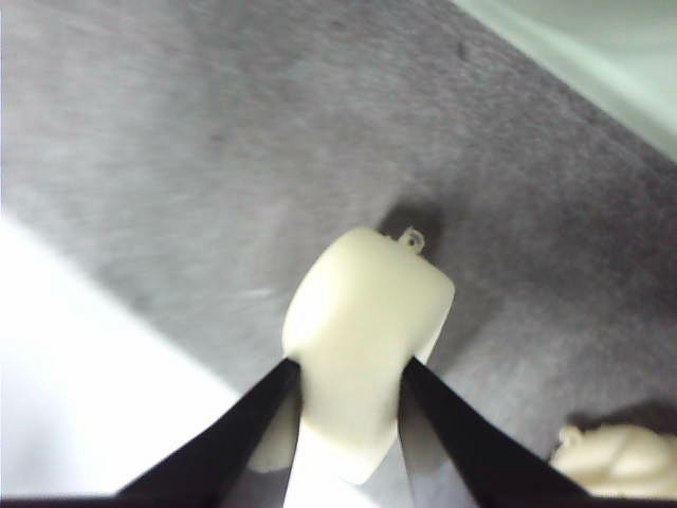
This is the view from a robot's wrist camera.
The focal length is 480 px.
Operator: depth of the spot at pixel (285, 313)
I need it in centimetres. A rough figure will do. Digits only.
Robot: 16
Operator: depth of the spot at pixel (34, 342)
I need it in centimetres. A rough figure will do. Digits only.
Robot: 20
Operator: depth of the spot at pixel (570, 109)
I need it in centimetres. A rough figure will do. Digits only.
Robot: 13
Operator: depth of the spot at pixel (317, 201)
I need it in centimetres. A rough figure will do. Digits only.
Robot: 15
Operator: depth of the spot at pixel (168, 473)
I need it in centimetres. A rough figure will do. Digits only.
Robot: 7
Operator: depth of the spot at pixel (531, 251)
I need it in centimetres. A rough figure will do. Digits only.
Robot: 14
